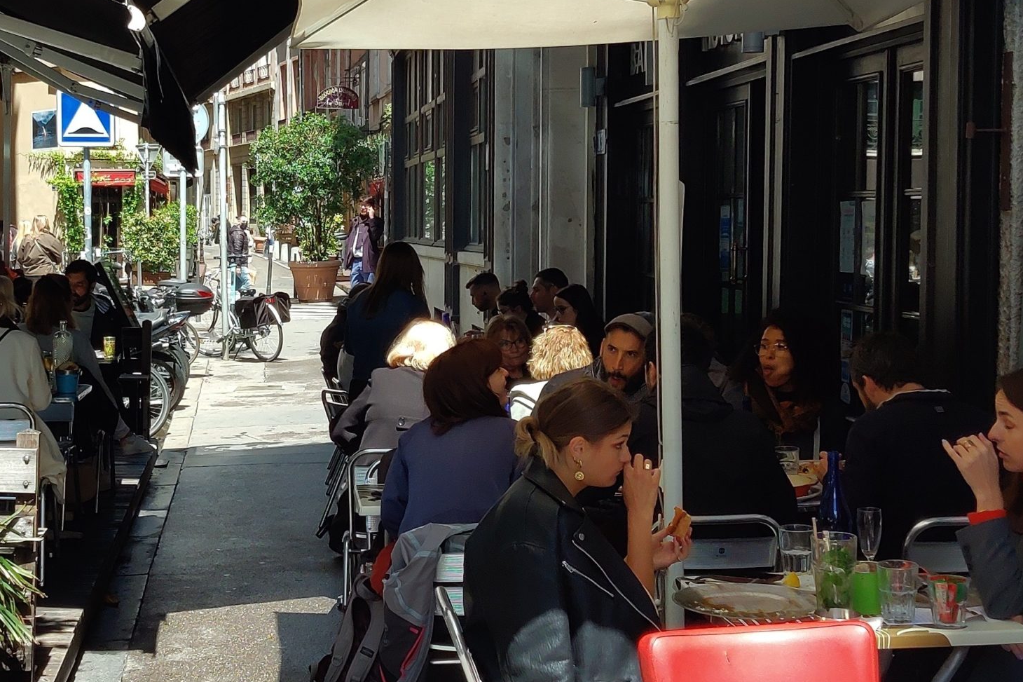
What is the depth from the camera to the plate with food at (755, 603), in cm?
424.6
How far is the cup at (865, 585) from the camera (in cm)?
403.9
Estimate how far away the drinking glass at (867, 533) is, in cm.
440.2
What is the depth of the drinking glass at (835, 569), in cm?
412.5
